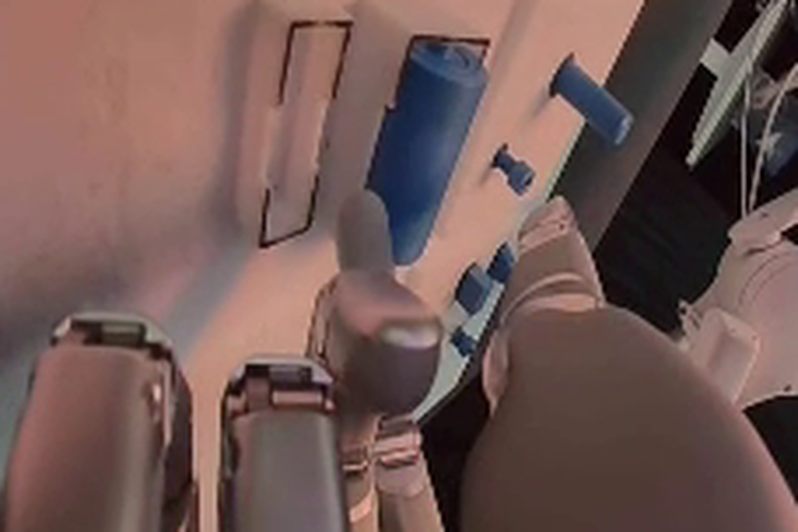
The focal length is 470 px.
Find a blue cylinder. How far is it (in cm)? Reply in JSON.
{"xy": [418, 145], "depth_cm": 13.2}
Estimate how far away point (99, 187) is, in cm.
8.5
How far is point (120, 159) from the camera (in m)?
0.087
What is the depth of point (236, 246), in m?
0.133
